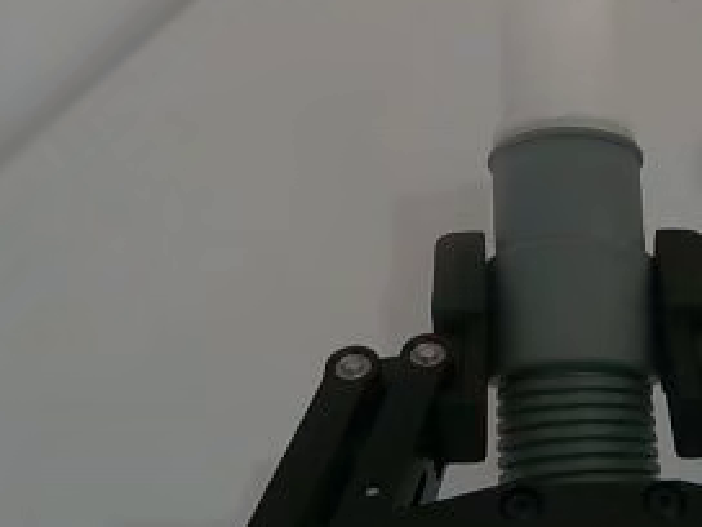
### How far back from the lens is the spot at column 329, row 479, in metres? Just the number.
0.122

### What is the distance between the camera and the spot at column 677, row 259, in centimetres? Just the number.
13.8

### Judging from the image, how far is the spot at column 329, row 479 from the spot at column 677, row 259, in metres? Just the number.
0.056

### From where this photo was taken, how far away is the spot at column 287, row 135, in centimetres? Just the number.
21.4

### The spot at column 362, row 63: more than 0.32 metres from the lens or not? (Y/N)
N

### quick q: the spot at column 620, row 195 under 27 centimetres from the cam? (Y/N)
Y

